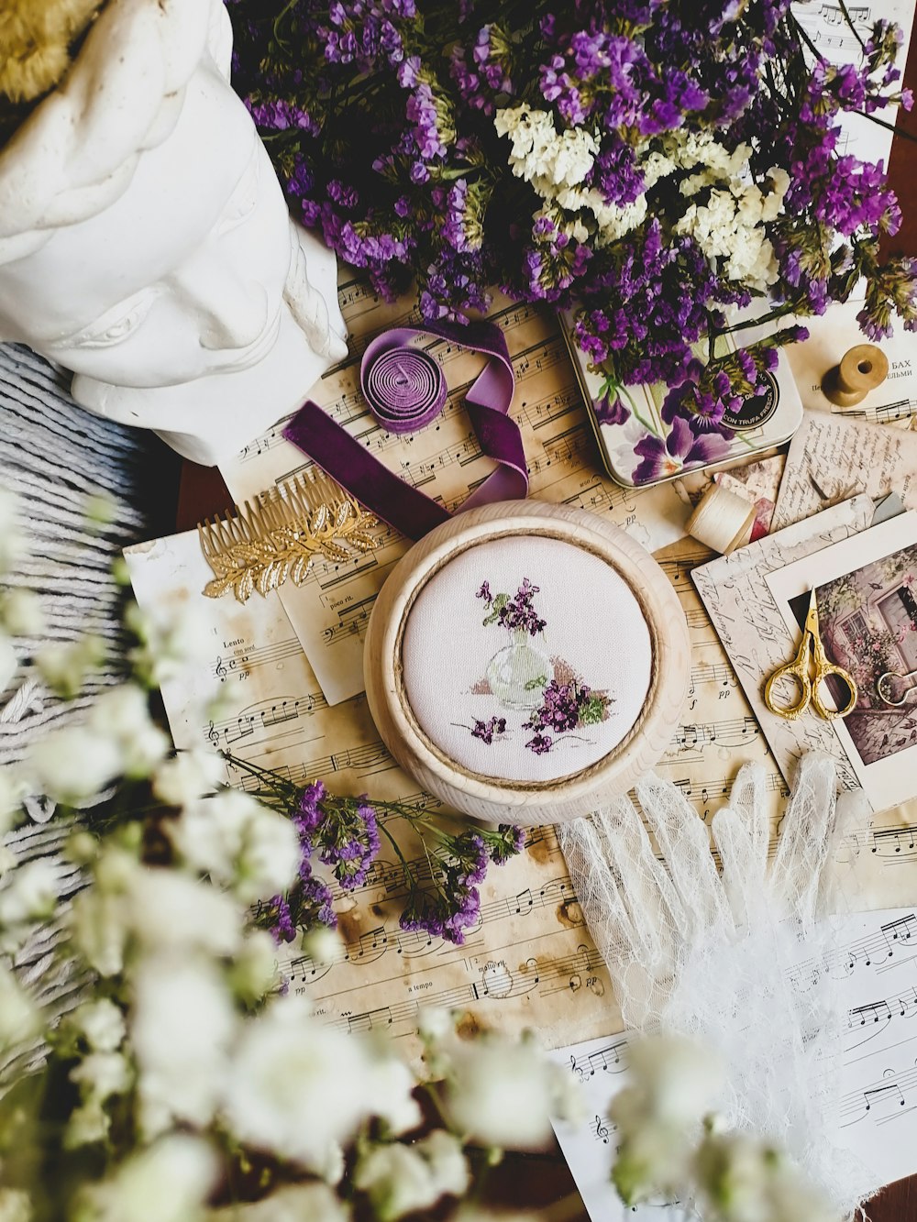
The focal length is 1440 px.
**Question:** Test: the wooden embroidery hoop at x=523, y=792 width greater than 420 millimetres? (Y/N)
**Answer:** N

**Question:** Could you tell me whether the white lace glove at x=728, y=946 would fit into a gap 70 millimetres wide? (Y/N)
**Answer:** N

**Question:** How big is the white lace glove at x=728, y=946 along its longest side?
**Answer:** 254 millimetres

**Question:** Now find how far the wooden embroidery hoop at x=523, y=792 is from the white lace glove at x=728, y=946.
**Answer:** 148 millimetres

